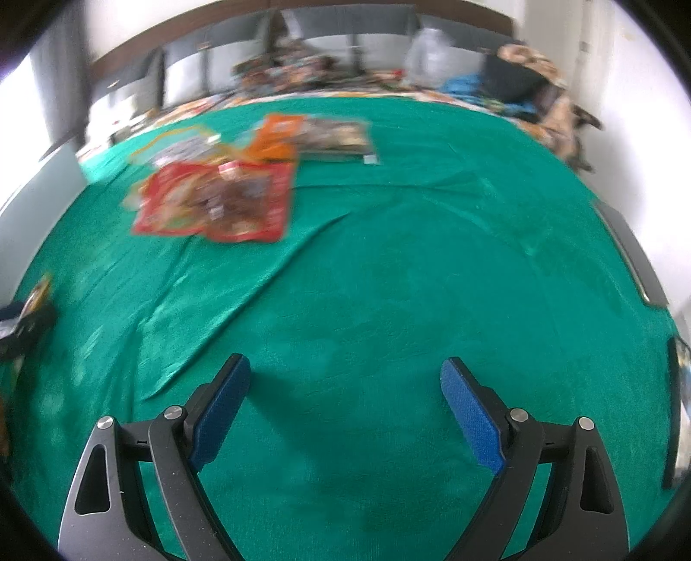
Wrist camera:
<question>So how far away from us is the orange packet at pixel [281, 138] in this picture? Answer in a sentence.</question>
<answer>In camera coordinates, the orange packet at pixel [281, 138] has a depth of 23.9 cm.</answer>
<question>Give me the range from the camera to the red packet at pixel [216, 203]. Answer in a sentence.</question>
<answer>Along the camera's viewing axis, the red packet at pixel [216, 203] is 17.3 cm out.</answer>
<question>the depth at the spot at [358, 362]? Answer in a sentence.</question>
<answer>From where the picture was taken, the spot at [358, 362] is about 12.4 cm away.</answer>
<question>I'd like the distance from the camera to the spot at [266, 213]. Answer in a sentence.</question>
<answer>Measured from the camera, the spot at [266, 213] is 18.4 cm away.</answer>
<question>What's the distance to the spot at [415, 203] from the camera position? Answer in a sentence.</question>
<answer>From the lens, the spot at [415, 203] is about 20.0 cm away.</answer>
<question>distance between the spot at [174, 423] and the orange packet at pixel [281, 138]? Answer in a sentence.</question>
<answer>distance from the spot at [174, 423] to the orange packet at pixel [281, 138] is roughly 26.2 cm</answer>
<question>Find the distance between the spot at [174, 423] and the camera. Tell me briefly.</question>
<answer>The camera depth at the spot at [174, 423] is 6.1 cm.</answer>
